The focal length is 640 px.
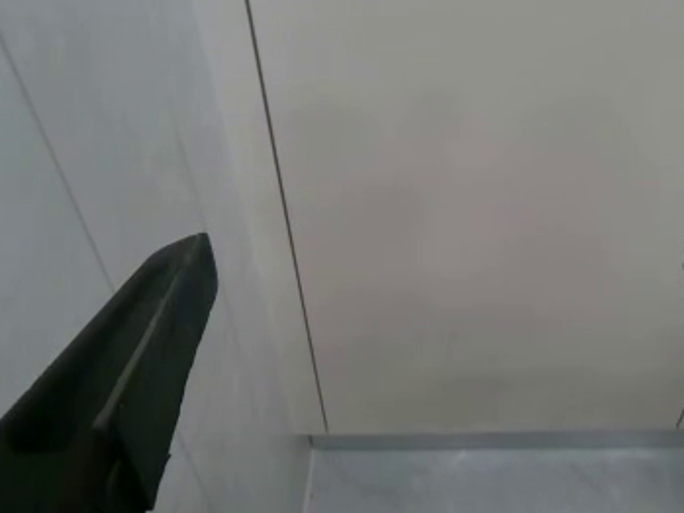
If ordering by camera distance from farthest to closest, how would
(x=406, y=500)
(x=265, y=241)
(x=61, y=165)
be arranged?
(x=406, y=500)
(x=265, y=241)
(x=61, y=165)

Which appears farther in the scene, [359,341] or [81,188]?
[359,341]

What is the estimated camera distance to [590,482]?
72.4 cm

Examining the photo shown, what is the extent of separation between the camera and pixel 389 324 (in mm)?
587

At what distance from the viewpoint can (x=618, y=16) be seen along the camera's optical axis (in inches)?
15.56

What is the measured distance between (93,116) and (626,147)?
36.1 cm

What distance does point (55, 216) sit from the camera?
0.247m

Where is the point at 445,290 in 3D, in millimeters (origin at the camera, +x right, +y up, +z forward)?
(93, -30, 556)

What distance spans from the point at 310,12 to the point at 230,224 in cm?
15.7

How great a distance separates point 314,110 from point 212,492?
10.69 inches

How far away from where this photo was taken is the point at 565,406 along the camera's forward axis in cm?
65.9

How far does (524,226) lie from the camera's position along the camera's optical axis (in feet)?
1.661

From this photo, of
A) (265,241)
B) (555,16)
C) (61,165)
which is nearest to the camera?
(61,165)

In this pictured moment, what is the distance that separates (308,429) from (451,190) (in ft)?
1.132

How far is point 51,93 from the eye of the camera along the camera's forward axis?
0.245 m

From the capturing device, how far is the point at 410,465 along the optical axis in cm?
76.0

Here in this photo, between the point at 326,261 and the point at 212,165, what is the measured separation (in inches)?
5.74

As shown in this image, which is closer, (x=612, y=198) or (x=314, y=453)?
(x=612, y=198)

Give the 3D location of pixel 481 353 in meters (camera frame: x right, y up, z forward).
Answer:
(0.137, -0.095, 0.608)

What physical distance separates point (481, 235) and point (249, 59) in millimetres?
223

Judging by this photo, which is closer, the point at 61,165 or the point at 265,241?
the point at 61,165

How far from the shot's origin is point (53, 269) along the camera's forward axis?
24.5 centimetres

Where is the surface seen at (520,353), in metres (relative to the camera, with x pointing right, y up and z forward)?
(0.176, -0.095, 0.605)
